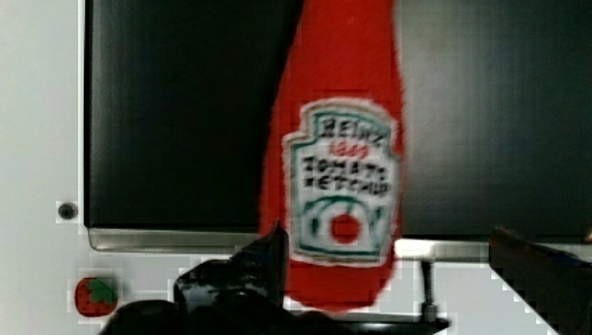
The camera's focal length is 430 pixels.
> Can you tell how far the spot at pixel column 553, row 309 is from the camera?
about 5.1 in
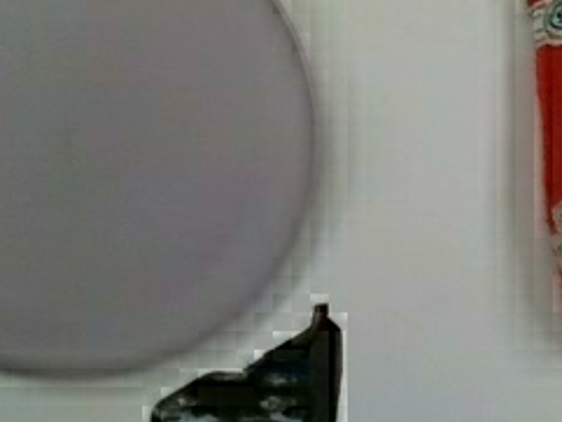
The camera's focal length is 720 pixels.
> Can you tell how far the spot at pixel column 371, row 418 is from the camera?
about 11.9 in
